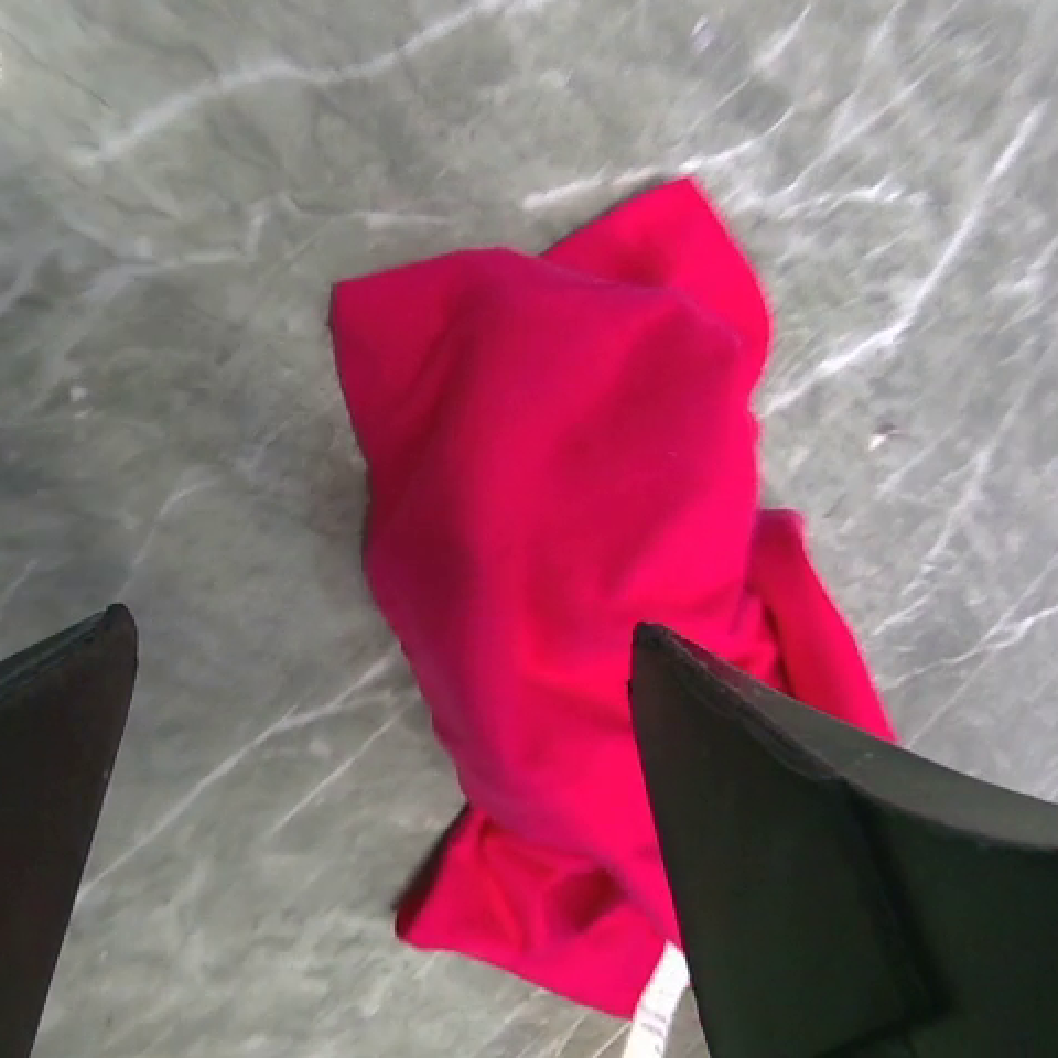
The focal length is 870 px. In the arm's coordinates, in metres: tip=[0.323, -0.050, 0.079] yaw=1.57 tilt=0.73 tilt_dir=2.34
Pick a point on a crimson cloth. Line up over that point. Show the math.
Crimson cloth: pixel (552, 413)
Where the gripper would land: (232, 511)
Error right in the picture ≈ 0.061 m
Error up in the picture ≈ 0.025 m
Picture right, in the arm's axes = (cos(yaw), sin(yaw)) = (cos(1.57), sin(1.57)) = (0.001, 1.000)
Picture up, in the arm's axes = (-sin(yaw), cos(yaw)) = (-1.000, 0.001)
Move = error right × picture right + error up × picture up = 0.061 × (0.001, 1.000) + 0.025 × (-1.000, 0.001) = (-0.025, 0.061) m
Target = tip + move = (0.323, -0.050) + (-0.025, 0.061) = (0.298, 0.011) m
Distance to move = √((-0.025)² + 0.061²) = 0.066 m
Already lined up (within 0.02 m)? 0.066 ≥ 0.02, so no
